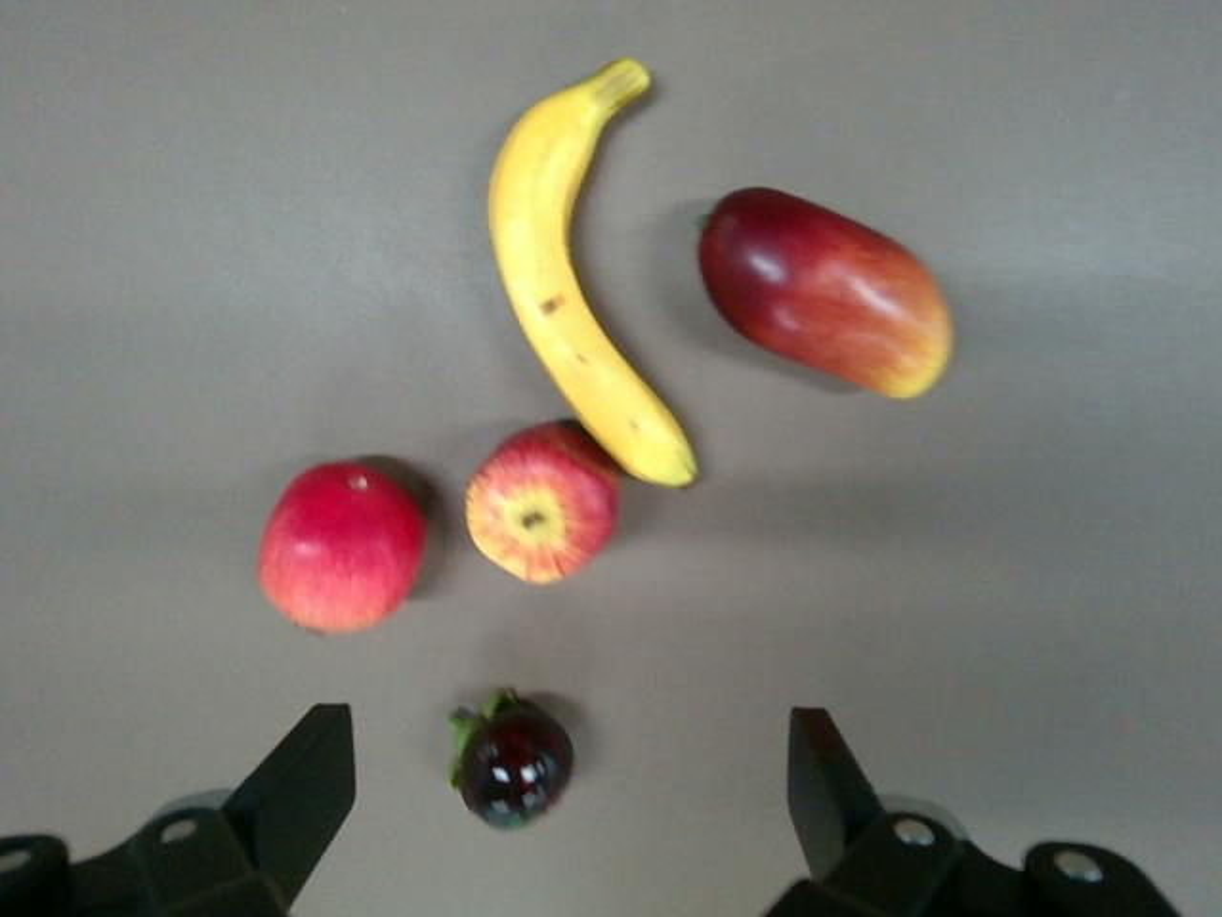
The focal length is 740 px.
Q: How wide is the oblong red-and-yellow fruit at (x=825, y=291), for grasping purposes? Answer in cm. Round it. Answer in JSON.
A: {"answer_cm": 6}
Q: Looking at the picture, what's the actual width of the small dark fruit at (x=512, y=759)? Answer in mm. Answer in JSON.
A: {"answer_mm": 61}
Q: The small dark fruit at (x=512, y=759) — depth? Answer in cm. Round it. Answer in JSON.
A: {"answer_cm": 37}
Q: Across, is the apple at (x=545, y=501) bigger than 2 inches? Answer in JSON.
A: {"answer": true}
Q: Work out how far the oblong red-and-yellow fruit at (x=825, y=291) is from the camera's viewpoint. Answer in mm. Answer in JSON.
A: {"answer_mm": 298}
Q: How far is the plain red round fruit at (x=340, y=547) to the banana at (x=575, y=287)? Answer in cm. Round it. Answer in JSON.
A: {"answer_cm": 16}
